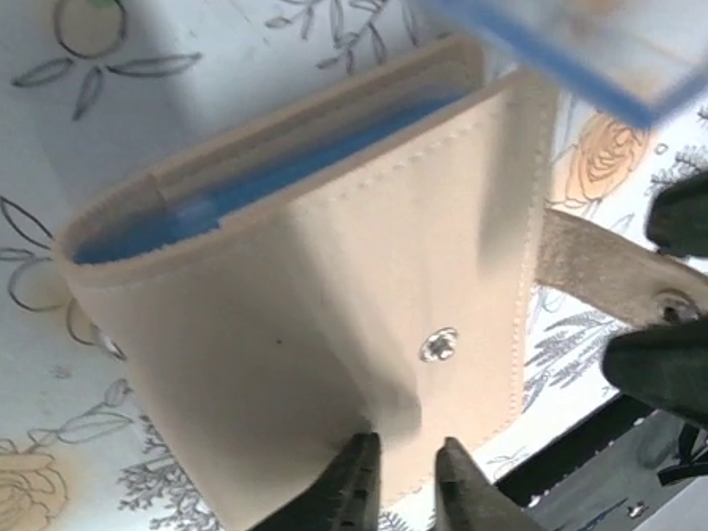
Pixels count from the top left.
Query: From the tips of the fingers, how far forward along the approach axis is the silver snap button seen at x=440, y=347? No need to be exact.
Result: 10 millimeters
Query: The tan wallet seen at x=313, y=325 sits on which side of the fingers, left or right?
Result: Left
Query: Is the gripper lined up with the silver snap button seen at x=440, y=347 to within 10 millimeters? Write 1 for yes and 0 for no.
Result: 0
